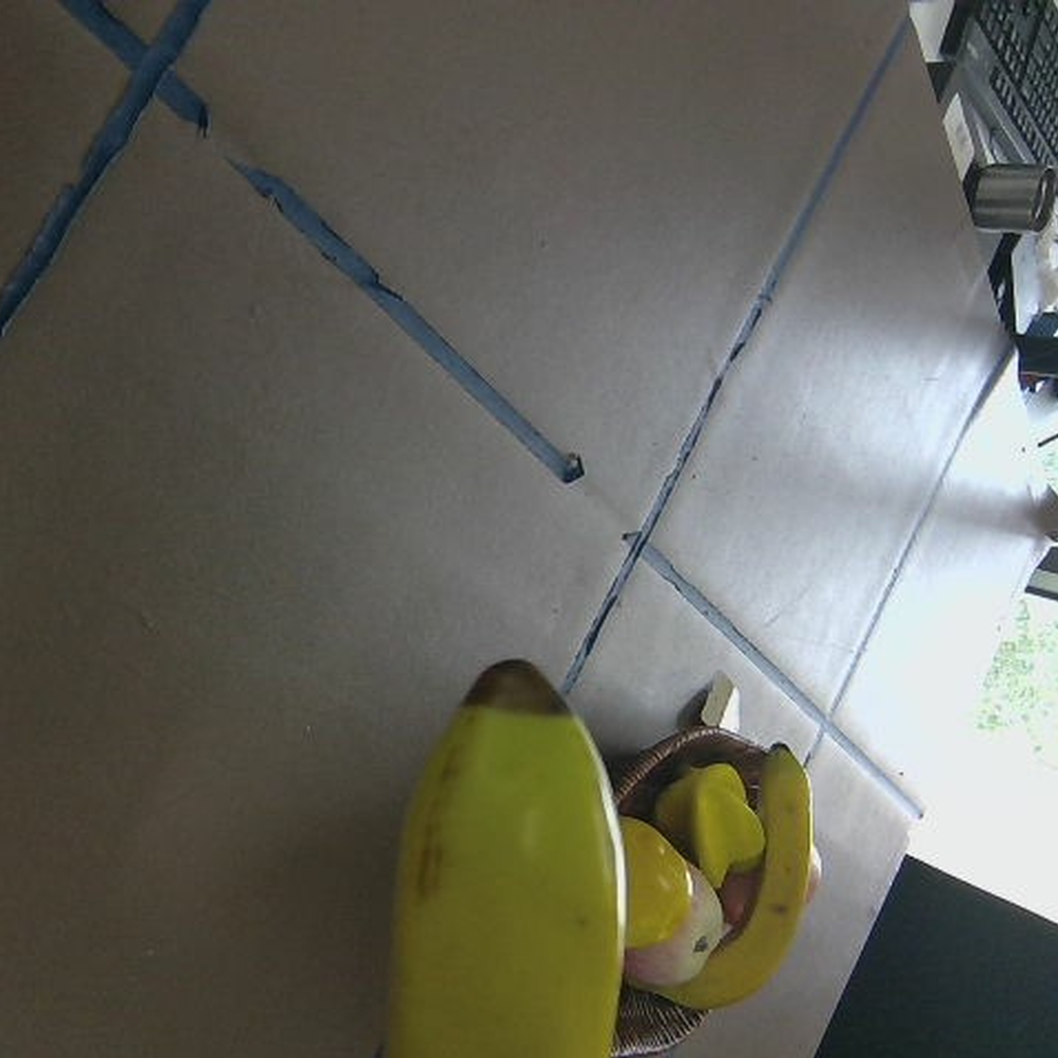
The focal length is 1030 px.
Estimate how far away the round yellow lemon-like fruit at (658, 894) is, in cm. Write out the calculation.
Physical size: about 6.1 cm
Edges: (654, 829), (661, 942)
Size in the image = sqrt((661 - 654)^2 + (942 - 829)^2) = 113 px
Depth = focal length * physical size / size in the image = 1030 * 6.1 / 113 = 55.6 cm
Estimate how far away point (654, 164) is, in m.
0.527
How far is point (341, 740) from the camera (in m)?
0.484
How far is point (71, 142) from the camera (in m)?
0.325
